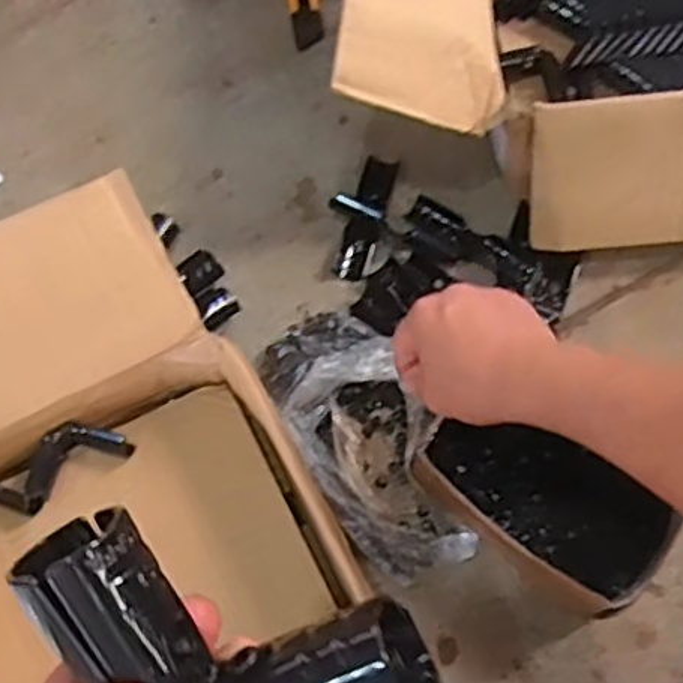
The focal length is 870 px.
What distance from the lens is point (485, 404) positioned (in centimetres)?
51.6

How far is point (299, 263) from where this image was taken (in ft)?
2.733

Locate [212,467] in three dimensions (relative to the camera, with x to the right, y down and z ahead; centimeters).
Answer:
(-10.7, 10.5, 71.9)

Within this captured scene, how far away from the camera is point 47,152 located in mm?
896

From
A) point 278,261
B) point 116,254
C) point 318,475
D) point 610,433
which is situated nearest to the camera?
point 610,433

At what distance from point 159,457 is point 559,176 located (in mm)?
414

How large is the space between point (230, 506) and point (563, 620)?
0.291 metres

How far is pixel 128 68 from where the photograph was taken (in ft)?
3.050

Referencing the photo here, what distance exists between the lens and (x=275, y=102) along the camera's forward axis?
35.65 inches

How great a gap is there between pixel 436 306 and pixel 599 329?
30.0cm

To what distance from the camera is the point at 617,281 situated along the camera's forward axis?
2.640 ft

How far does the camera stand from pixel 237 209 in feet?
2.821

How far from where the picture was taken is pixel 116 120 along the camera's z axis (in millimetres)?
901

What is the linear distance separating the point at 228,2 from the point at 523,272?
0.439 m

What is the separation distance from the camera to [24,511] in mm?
697

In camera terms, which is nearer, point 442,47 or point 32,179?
point 442,47

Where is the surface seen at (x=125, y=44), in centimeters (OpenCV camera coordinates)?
(-22.8, -31.3, 94.3)

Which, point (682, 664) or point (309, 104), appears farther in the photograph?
point (309, 104)

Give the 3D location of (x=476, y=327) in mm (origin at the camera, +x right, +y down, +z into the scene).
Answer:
(82, -8, 521)

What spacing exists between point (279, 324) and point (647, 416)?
44.3 cm

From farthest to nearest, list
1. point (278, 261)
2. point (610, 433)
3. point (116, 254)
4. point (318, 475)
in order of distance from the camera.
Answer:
point (278, 261), point (318, 475), point (116, 254), point (610, 433)

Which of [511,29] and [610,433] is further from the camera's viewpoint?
[511,29]

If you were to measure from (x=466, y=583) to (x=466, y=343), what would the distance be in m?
0.277
